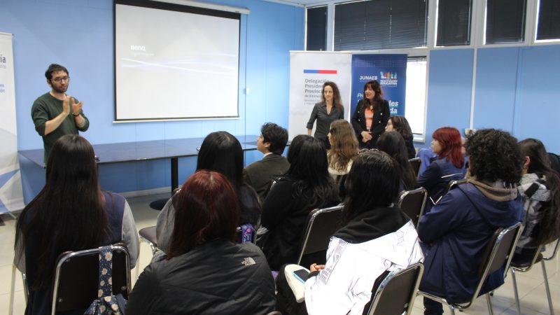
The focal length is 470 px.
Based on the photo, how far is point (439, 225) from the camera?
2305 millimetres

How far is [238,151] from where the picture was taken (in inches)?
96.9

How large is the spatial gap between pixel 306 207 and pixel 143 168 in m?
4.13

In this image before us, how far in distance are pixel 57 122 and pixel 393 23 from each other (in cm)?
483

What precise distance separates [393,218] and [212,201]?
26.6 inches

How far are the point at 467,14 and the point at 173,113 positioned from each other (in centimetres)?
404

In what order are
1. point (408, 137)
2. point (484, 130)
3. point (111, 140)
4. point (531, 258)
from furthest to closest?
1. point (111, 140)
2. point (408, 137)
3. point (531, 258)
4. point (484, 130)

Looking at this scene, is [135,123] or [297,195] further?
[135,123]

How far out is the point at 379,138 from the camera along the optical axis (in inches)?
136

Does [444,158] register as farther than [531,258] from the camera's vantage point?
Yes

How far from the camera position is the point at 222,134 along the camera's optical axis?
8.11 ft

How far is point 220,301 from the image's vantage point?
4.54ft

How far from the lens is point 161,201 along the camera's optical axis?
5.85 m

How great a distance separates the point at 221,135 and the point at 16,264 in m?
1.09

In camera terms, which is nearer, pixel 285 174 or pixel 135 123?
pixel 285 174

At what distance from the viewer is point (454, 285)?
2.31 meters

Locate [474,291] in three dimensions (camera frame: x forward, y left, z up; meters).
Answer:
(2.34, -0.96, -0.66)

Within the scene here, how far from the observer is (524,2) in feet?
18.6

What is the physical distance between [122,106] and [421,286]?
452cm

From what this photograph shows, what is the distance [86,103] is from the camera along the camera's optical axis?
554 centimetres

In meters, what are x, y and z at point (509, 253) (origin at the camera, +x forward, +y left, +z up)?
(2.50, -1.21, -0.51)

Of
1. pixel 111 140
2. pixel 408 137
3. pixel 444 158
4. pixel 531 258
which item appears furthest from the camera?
pixel 111 140

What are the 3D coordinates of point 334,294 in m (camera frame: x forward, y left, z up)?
(1.62, -0.19, -0.47)
